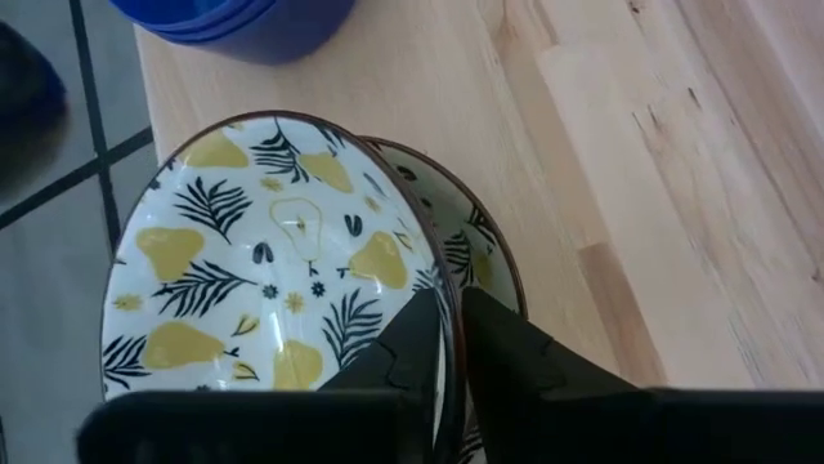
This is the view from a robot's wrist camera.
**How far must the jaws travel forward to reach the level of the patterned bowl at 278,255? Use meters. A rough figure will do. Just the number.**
0.03

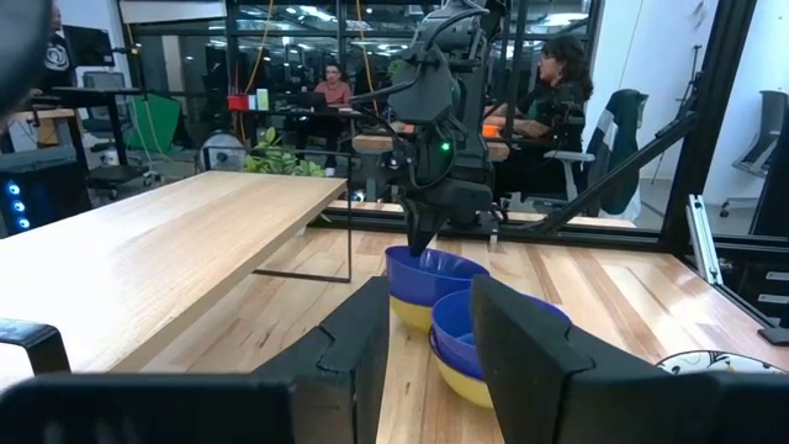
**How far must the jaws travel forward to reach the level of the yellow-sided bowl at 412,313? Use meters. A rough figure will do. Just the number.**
0.27

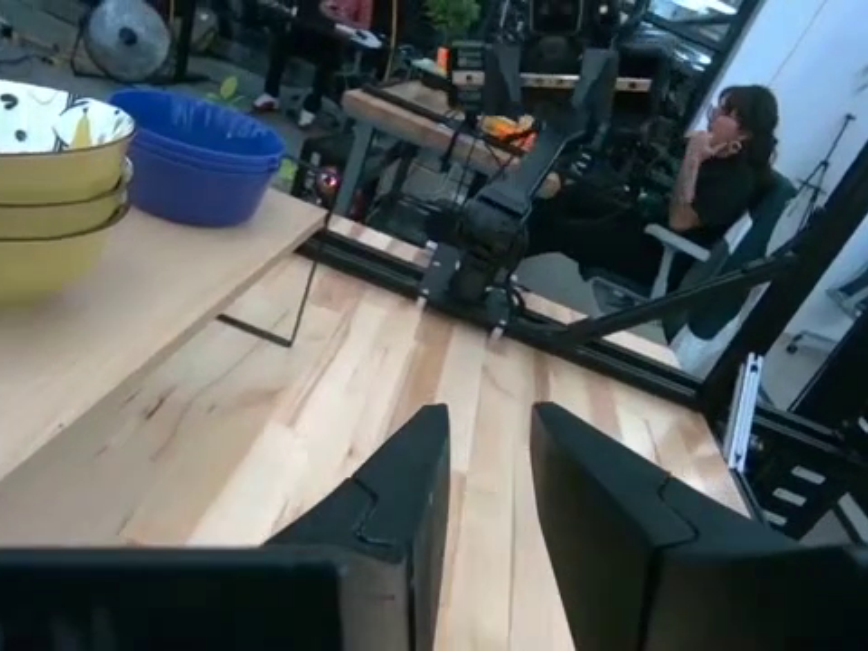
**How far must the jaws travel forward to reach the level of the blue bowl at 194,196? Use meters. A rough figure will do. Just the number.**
0.30

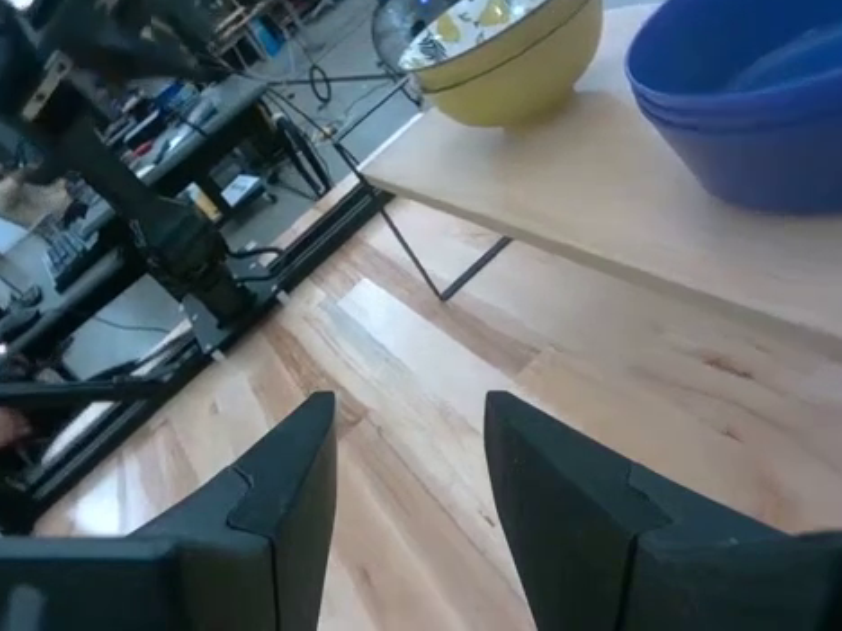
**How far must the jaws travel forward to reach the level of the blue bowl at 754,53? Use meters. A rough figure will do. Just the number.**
0.16

